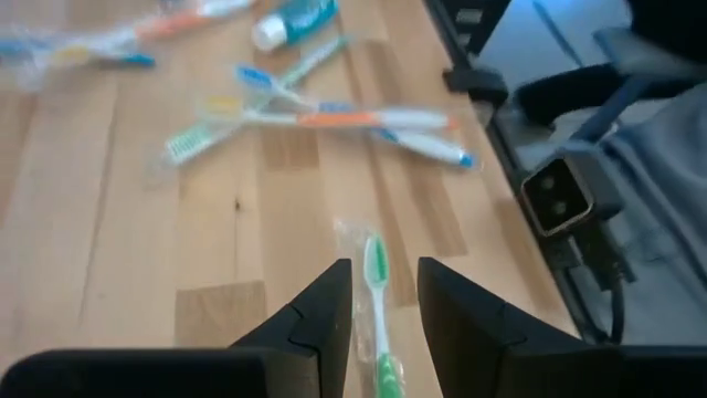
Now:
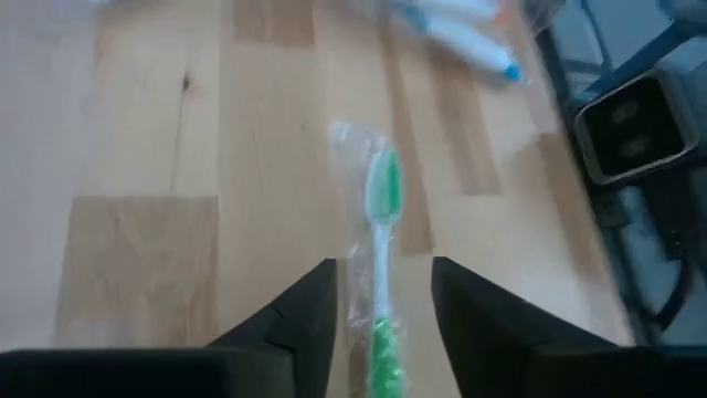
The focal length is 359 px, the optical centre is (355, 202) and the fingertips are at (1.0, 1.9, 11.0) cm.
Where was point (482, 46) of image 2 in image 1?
[441, 146]
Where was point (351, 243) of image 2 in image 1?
[356, 301]
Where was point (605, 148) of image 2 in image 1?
[541, 210]
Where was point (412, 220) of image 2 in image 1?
[401, 278]
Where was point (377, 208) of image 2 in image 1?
[371, 276]
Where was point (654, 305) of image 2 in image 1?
[605, 327]
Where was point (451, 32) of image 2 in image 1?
[416, 141]
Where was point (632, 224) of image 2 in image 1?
[578, 266]
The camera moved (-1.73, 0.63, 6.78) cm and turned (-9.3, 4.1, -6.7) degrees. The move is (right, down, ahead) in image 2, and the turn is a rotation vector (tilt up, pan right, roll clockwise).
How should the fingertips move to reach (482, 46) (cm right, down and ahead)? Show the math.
In image 1: (441, 146)
Lens distortion: small
Corrected for the turn = (441, 146) rotated by (9.3, -4.1, 6.7) degrees = (426, 95)
Disparity in x = 426 - 482 = -56 px
Pixels from centre = 426 - 355 = 71 px
Depth = (focal length * move right - pixels from centre * move ahead) / disparity = (359 * (-1.73) - 71 * 6.78) / (-56) = (-621.07 - 481.38) / (-56) = -1102.45 / (-56) = 19.7 cm
Right of the camera = (x - centre x) * depth / focal length = (482 - 355) * 19.7 / 359 = 7.0 cm
Down from the camera = (y - centre y) * depth / focal length = (46 - 202) * 19.7 / 359 = -8.6 cm
From the fingertips = (right, down, depth) - fingertips = (7.0, -8.6, 19.7) - (1.0, 1.9, 11.0) = (6.0, -10.5, 8.7) cm
If I closed now, would that point be between the fingertips? no
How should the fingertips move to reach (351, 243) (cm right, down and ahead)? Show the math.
In image 1: (356, 301)
Lens distortion: small
Corrected for the turn = (356, 301) rotated by (9.3, -4.1, 6.7) degrees = (323, 239)
Disparity in x = 323 - 351 = -28 px
Pixels from centre = 323 - 355 = -32 px
Depth = (focal length * move right - pixels from centre * move ahead) / disparity = (359 * (-1.73) - (-32) * 6.78) / (-28) = (-621.07 - (-216.96)) / (-28) = -404.11 / (-28) = 14.4 cm
Right of the camera = (x - centre x) * depth / focal length = (351 - 355) * 14.4 / 359 = -0.2 cm
Down from the camera = (y - centre y) * depth / focal length = (243 - 202) * 14.4 / 359 = 1.6 cm
From the fingertips = (right, down, depth) - fingertips = (-0.2, 1.6, 14.4) - (1.0, 1.9, 11.0) = (-1.2, -0.3, 3.4) cm
If I closed now, would that point be between the fingertips? no
